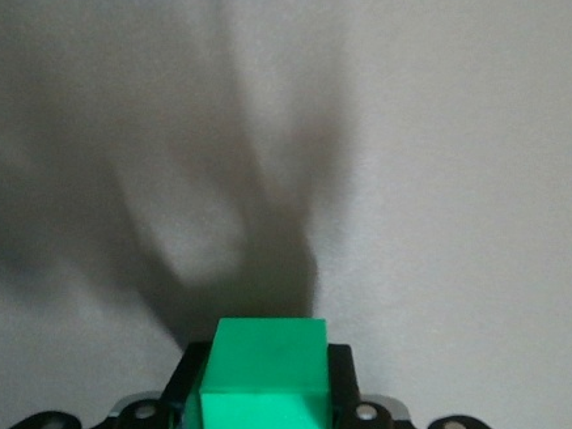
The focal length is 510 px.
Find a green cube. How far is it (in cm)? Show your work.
Position in the image: (266, 404)
Edge pixels: (201, 405), (329, 402)
Span in pixels = sqrt((329 - 201)^2 + (405 - 402)^2) = 128 px
Real span: about 3.2 cm
Distance = focal length * real span / span in pixels = 510 * 3.2 / 128 = 12.8 cm
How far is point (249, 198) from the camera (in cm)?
15.4
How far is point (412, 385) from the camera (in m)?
0.197
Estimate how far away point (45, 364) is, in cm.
16.5
